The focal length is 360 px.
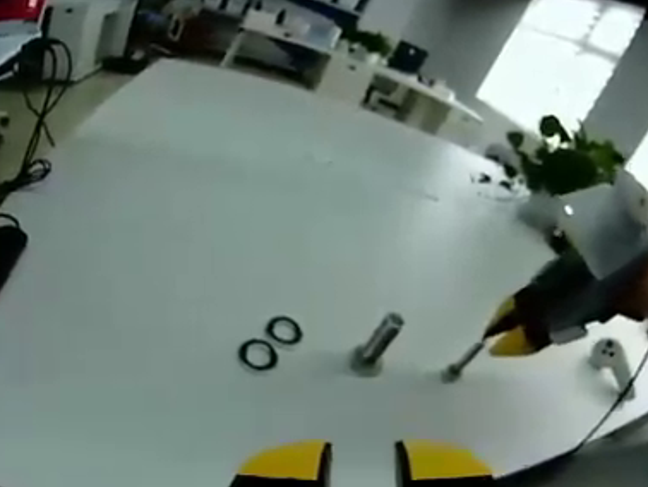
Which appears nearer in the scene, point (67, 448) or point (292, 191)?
point (67, 448)

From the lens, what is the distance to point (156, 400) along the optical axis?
0.785 ft

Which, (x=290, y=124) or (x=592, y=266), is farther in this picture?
(x=290, y=124)

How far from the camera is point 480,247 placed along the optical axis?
2.184 feet

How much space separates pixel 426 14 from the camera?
4.655 meters

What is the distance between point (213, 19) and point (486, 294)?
5.291m

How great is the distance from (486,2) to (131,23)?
4.726 meters

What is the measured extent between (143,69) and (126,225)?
401.2 centimetres

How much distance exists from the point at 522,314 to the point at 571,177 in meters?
0.796

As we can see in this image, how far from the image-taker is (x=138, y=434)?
21.1cm

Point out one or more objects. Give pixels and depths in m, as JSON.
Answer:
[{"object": "thin metal bolt", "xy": [463, 362], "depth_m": 0.349}]

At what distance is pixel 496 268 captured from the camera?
0.623 metres

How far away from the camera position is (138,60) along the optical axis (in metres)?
3.286

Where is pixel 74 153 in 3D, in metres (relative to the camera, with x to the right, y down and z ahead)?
(-0.378, -0.144, 0.442)

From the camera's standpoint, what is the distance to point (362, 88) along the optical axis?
292.7cm

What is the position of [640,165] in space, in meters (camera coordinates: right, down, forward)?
(2.310, -0.667, 1.893)

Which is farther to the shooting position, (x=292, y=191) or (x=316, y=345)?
(x=292, y=191)

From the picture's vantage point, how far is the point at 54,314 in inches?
9.98
